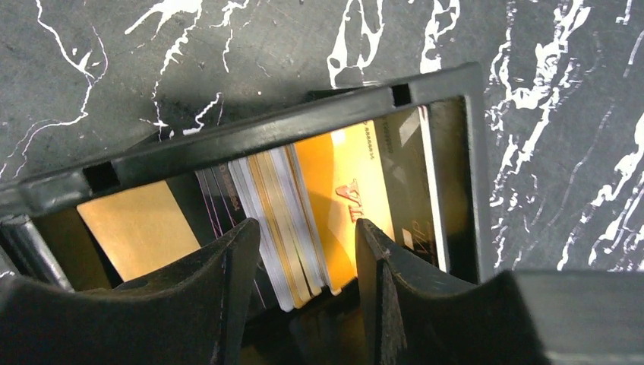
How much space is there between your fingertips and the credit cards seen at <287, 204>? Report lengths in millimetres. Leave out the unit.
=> 15
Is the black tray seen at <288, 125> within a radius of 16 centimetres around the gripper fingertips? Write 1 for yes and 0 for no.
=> 1
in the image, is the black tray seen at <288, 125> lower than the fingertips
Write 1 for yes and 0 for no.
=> 0
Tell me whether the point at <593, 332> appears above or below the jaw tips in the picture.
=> below
